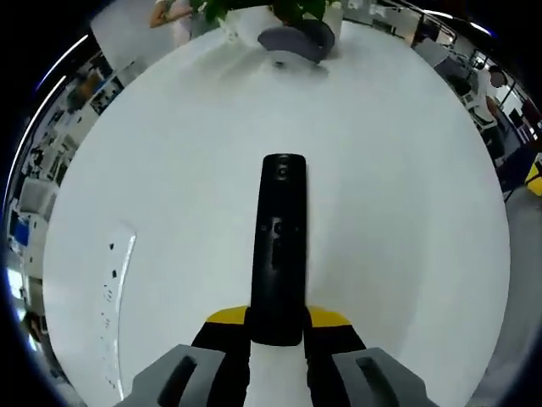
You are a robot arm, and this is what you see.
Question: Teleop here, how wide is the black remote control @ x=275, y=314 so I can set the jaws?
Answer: Approximately 3.4 centimeters.

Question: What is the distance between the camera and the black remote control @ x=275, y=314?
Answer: Approximately 10.2 centimeters.

